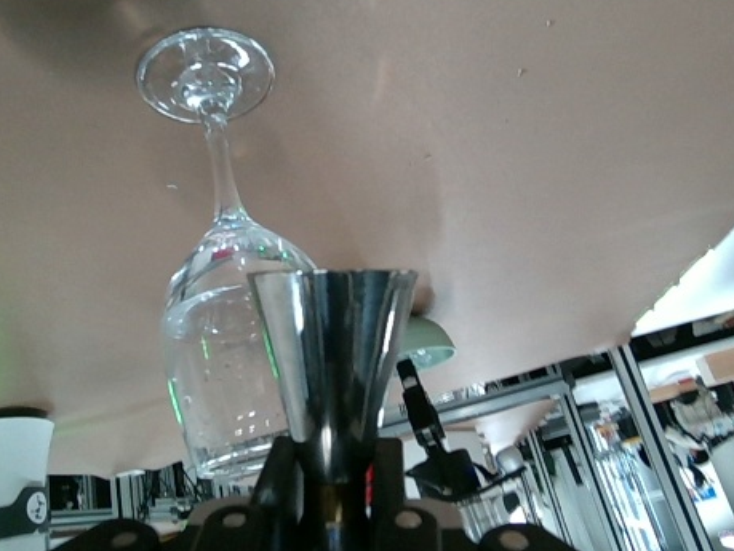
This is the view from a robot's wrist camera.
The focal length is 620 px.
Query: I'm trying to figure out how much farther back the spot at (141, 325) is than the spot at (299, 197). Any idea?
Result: 6.2 inches
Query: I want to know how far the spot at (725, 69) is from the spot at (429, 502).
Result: 17.0 inches
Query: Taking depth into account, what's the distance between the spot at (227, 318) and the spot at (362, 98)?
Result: 7.1 inches
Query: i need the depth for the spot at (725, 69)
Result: 17.0 inches
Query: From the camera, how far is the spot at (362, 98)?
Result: 14.5 inches
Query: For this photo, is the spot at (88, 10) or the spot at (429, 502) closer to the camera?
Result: the spot at (429, 502)
